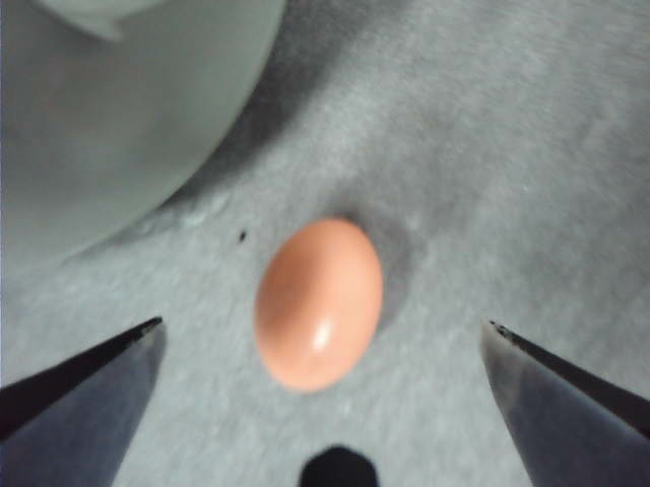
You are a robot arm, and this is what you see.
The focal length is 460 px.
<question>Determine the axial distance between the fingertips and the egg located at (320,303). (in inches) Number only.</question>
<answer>0.5</answer>
